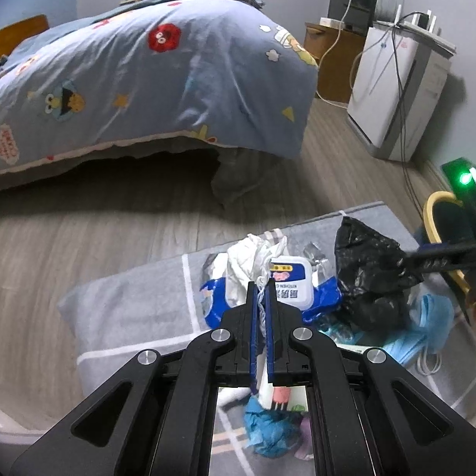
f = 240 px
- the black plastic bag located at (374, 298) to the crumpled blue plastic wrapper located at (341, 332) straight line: 5.1 cm
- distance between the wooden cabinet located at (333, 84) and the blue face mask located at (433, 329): 146.9 cm
